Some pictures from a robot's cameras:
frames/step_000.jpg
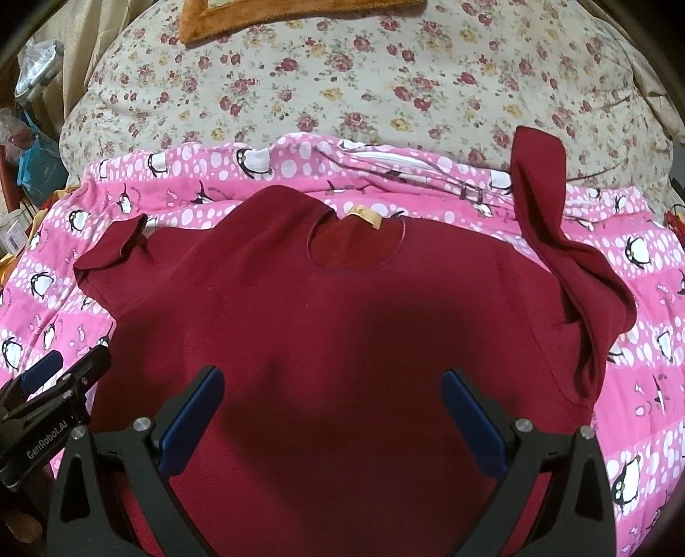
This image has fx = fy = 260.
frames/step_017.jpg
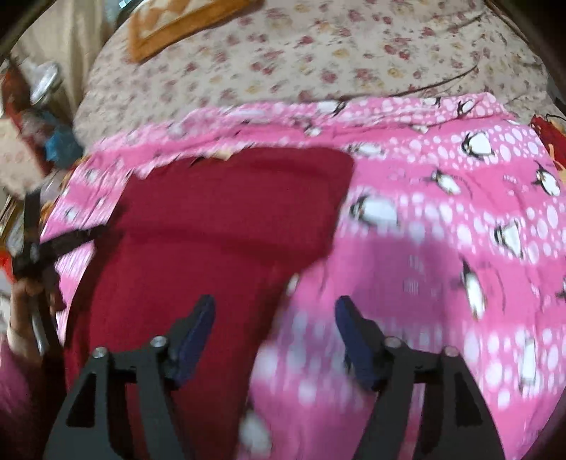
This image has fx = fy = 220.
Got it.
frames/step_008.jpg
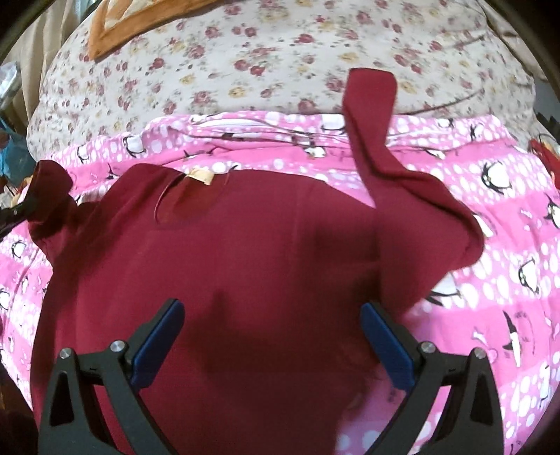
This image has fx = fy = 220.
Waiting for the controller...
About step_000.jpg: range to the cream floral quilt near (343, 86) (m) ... 0.271
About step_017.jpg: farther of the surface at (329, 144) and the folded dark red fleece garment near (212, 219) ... surface at (329, 144)
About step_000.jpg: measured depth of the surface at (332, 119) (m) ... 0.280
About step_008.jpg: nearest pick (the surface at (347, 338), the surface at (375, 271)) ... surface at (347, 338)
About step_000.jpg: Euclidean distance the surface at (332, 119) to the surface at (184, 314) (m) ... 0.281
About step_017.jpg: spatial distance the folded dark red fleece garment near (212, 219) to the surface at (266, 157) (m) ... 0.121
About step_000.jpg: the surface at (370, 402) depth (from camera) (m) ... 0.142
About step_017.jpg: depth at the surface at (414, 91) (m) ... 0.235
